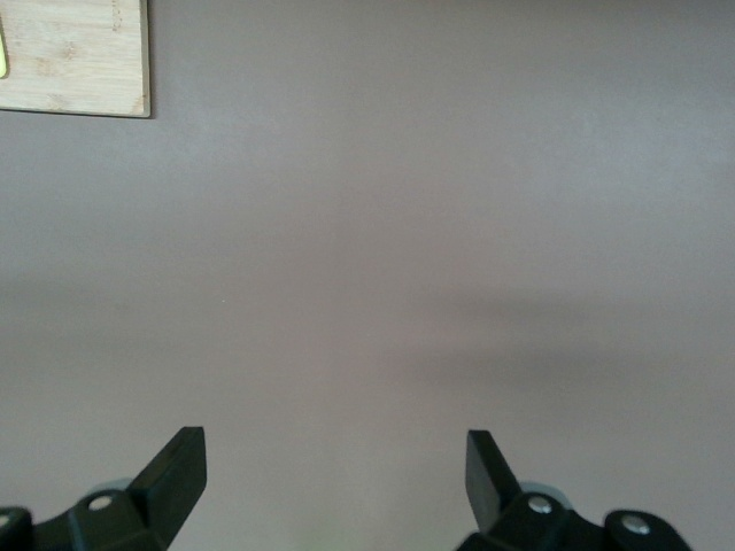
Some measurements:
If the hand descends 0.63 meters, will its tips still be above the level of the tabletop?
no
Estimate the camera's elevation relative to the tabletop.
about 0.558 meters
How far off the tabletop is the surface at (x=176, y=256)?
about 0.000 meters
